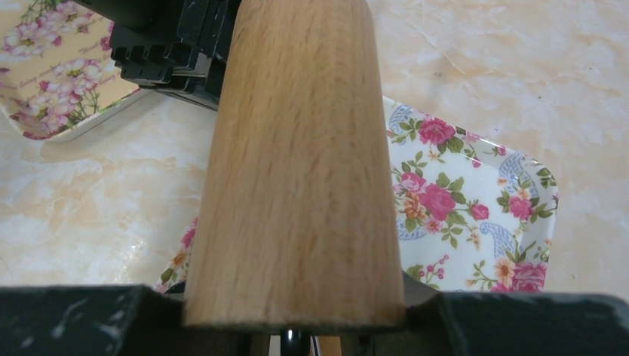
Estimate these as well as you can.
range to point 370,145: 7.5cm
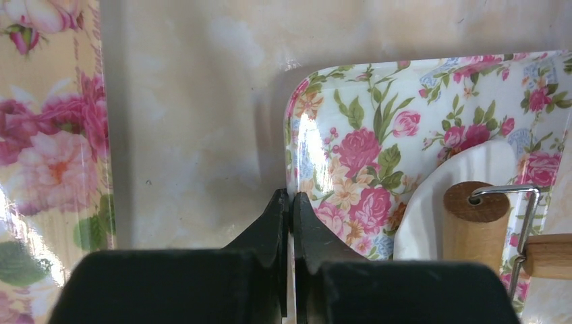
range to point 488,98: 18.4cm
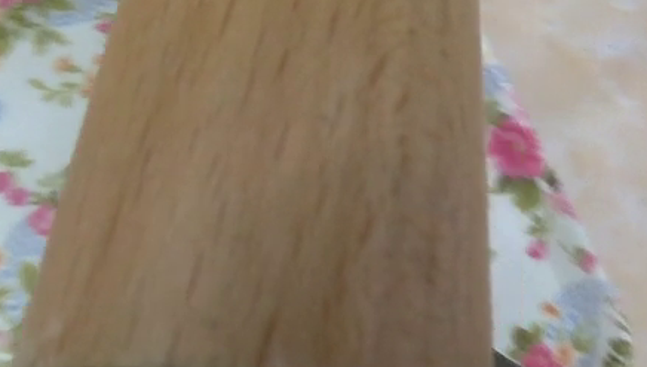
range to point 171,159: 6.7cm
